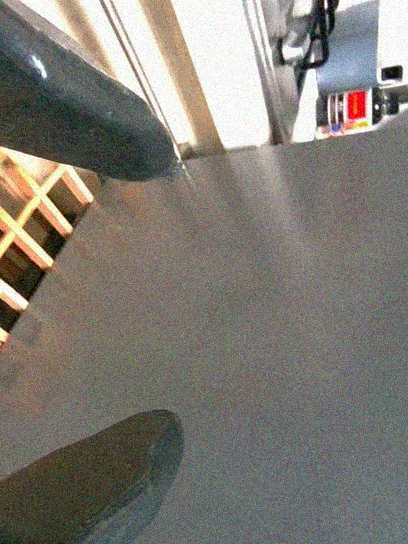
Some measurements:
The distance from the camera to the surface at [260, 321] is 224 mm.
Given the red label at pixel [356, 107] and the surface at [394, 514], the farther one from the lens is the red label at pixel [356, 107].
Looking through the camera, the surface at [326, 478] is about 162 mm away.
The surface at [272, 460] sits 174 mm from the camera.
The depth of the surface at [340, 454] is 166 mm.
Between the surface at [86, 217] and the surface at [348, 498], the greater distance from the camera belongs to the surface at [86, 217].
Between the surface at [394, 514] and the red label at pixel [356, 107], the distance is 591 mm.
